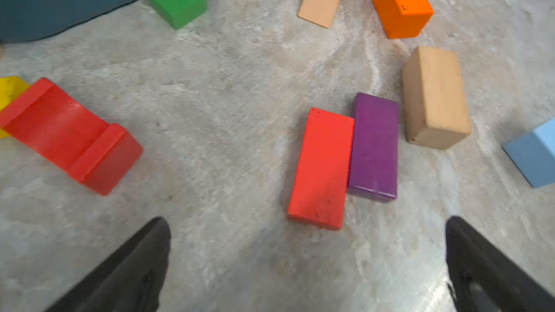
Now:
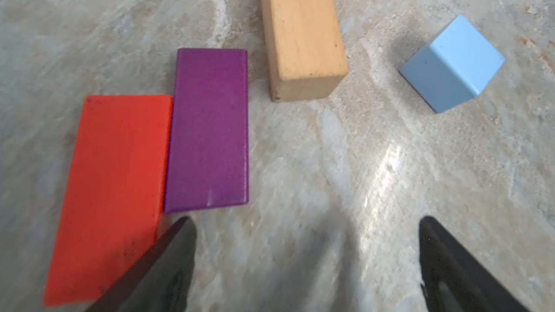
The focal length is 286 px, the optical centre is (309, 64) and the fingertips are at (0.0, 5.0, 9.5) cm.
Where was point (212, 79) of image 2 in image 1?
[378, 116]
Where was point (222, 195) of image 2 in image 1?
[382, 188]
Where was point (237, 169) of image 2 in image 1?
[391, 175]
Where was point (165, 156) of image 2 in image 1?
[350, 153]
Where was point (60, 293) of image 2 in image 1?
[296, 209]
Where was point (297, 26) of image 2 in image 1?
[438, 95]
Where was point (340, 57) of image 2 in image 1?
[466, 121]
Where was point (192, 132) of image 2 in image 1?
[365, 144]
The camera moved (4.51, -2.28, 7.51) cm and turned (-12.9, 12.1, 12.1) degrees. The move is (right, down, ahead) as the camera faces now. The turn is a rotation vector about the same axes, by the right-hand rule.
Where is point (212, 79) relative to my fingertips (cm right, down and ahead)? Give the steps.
Same point in image 1: (378, 116)
Lens distortion: small
With the camera's turn undone = (378, 116) rotated by (12.9, -12.1, -12.1) degrees = (318, 42)
Disparity in x = 318 - 212 = 106 px
Pixels from centre = 318 - 309 = 9 px
Depth = (focal length × move right - pixels from centre × move ahead) / disparity = (286 × 4.51 - 9 × 7.51) / 106 = (1289.86 - 67.59) / 106 = 1222.27 / 106 = 11.5 cm
Right of the camera = (x - centre x) × depth / focal length = (212 - 309) × 11.5 / 286 = -3.9 cm
Down from the camera = (y - centre y) × depth / focal length = (79 - 64) × 11.5 / 286 = 0.6 cm
From the fingertips = (right, down, depth) - fingertips = (-3.9, 0.6, 11.5) - (0.0, 5.0, 9.5) = (-3.9, -4.4, 2.0) cm
Is that point where the fingertips would close? no
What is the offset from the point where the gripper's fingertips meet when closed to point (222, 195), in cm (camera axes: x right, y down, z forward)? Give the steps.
Same point in image 1: (382, 188)
Lens distortion: small
With the camera's turn undone = (382, 188) rotated by (12.9, -12.1, -12.1) degrees = (333, 105)
Disparity in x = 333 - 222 = 111 px
Pixels from centre = 333 - 309 = 24 px
Depth = (focal length × move right - pixels from centre × move ahead) / disparity = (286 × 4.51 - 24 × 7.51) / 111 = (1289.86 - 180.24) / 111 = 1109.62 / 111 = 10.0 cm
Right of the camera ≈ -3.0 cm
Down from the camera ≈ 4.3 cm
From the fingertips = (right, down, depth) - fingertips = (-3.0, 4.3, 10.0) - (0.0, 5.0, 9.5) = (-3.0, -0.7, 0.5) cm
Is that point where the fingertips would close? maybe
